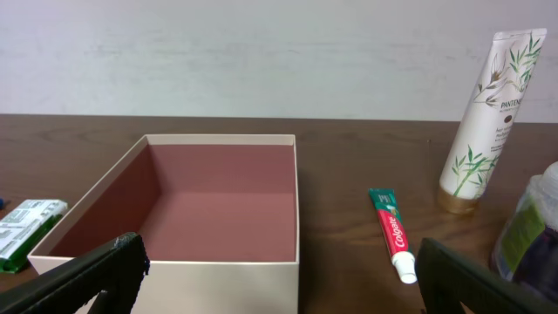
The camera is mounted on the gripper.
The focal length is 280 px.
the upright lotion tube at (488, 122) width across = 5.1 centimetres
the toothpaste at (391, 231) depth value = 30.5 centimetres
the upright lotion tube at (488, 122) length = 20.9 centimetres
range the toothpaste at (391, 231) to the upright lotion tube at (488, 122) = 15.1 centimetres
